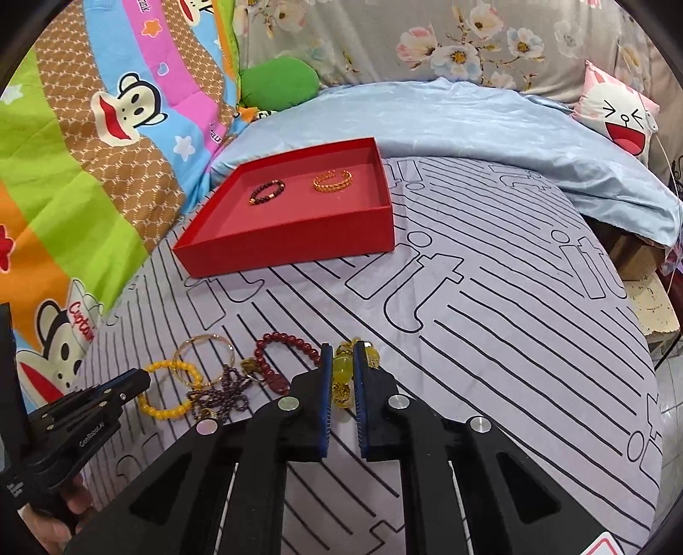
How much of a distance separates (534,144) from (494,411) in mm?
500

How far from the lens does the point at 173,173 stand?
1.347 feet

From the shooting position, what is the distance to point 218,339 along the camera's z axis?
22.2cm

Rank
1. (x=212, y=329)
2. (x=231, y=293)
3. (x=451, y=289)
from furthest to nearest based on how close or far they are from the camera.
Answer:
1. (x=231, y=293)
2. (x=212, y=329)
3. (x=451, y=289)

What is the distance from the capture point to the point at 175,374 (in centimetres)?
20.3

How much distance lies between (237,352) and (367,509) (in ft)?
0.526

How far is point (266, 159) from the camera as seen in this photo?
0.405m

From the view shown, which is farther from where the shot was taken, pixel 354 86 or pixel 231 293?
pixel 354 86

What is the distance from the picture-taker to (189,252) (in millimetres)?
253

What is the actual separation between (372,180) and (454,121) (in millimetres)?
294

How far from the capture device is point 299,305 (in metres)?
0.230

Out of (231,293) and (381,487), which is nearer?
(381,487)

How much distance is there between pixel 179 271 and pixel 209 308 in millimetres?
110

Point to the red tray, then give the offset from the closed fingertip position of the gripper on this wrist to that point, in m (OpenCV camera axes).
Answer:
[299, 239], offset (-0.041, -0.081, 0.112)

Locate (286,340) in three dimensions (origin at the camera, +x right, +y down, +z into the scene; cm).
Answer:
(-4.6, 4.3, 20.8)

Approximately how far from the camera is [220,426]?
6.5cm

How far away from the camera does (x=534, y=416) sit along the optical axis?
12.6cm

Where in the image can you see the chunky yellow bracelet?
(344, 372)

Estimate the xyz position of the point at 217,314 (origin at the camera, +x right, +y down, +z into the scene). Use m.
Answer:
(-0.125, 0.027, 0.243)
